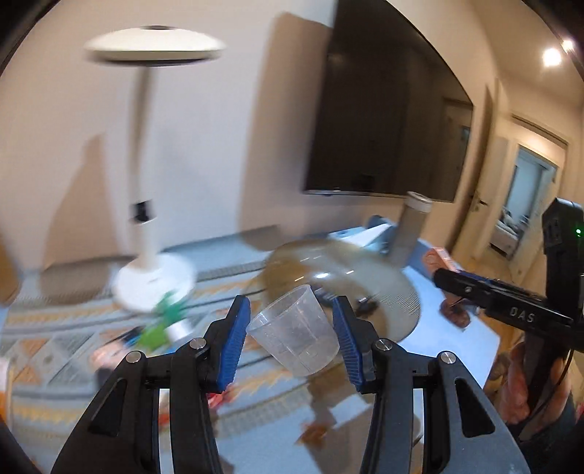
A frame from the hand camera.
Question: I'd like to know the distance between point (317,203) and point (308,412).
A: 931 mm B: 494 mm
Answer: B

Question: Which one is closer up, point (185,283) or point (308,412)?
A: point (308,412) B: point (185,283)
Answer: A

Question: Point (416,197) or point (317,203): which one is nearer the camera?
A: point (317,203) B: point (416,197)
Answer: B

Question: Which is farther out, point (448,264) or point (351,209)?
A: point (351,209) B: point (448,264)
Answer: A

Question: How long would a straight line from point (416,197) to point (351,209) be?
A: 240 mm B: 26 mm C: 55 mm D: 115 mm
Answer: A

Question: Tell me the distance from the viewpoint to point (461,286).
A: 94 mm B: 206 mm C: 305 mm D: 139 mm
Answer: D

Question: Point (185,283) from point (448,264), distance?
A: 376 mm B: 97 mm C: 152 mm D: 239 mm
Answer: A

